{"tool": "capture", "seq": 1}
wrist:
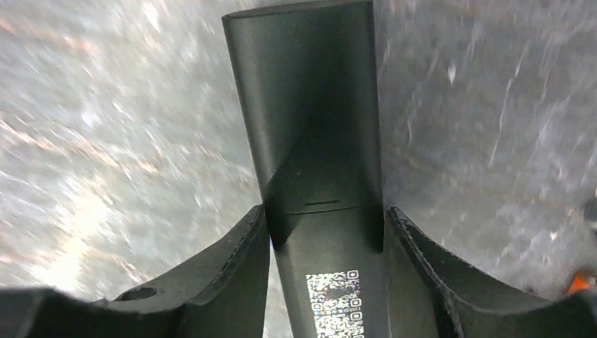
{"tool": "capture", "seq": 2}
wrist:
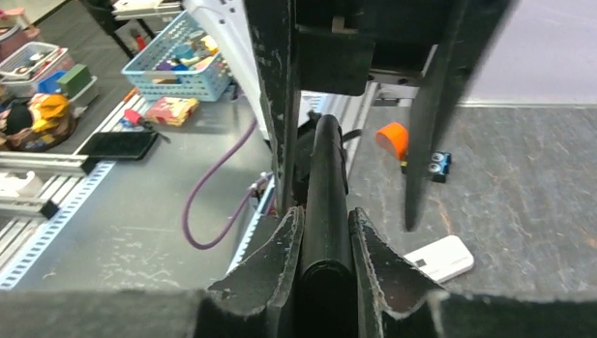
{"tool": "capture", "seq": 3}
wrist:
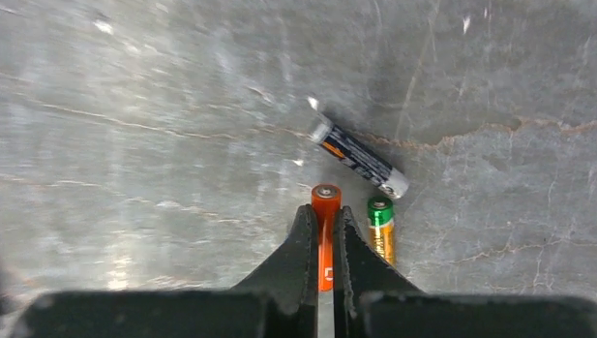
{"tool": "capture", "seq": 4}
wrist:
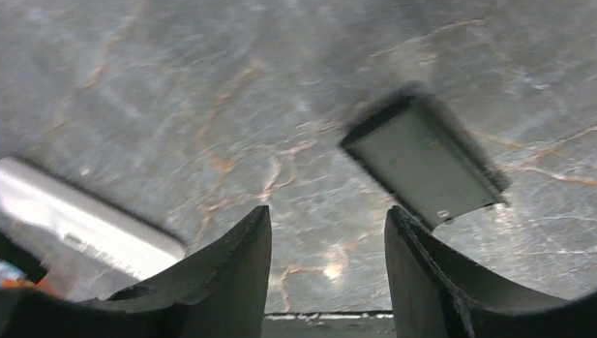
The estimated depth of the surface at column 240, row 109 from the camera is 18.5 cm.
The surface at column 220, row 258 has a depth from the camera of 9.8 cm.
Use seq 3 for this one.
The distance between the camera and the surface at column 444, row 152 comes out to 15.5 cm.
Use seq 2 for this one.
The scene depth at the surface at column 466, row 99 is 72.3 cm.
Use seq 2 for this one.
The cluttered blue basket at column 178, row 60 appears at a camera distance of 99.8 cm.
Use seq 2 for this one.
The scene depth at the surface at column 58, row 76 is 270.5 cm.
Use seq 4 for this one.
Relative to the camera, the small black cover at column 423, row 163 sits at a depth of 16.5 cm.
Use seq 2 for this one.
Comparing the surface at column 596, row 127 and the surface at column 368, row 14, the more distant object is the surface at column 596, row 127.
